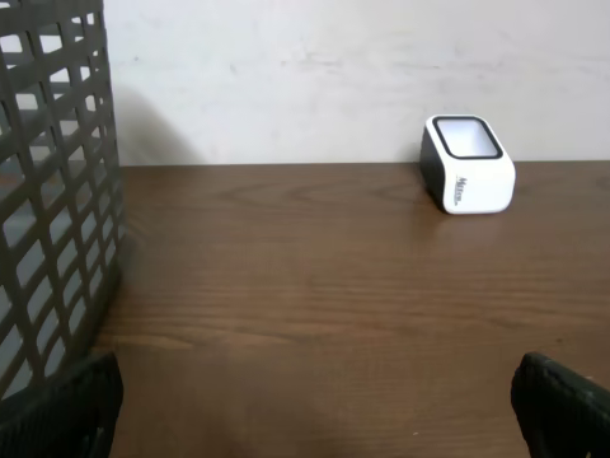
Can you tell me whether point <59, 271> or point <366, 223> is closer to the camera?
1: point <366, 223> 2: point <59, 271>
=> 2
Can you tell me whether point <369, 52> or point <319, 234> is closer to the camera?
1: point <369, 52> 2: point <319, 234>
=> 2
Can you tell me whether point <520, 241> or point <24, 191> is closer to the camera?
1: point <24, 191> 2: point <520, 241>
=> 1
camera to point <214, 389> distance pls
1: 11.0 inches 2: 6.4 inches 3: 18.9 inches
=> 1
Estimate, in the real 3D scene, the distance from point <59, 271> to point <520, 241>.
1: 8.1 inches 2: 16.9 inches
=> 2
